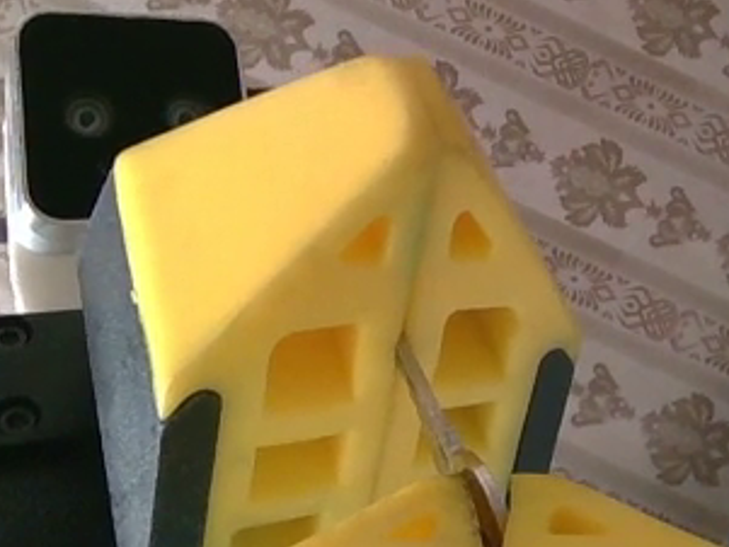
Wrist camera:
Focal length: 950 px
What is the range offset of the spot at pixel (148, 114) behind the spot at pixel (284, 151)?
approximately 9 cm
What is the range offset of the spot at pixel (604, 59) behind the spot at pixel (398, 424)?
approximately 57 cm
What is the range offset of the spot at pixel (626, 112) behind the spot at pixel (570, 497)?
approximately 60 cm
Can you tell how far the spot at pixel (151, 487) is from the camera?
approximately 10 cm
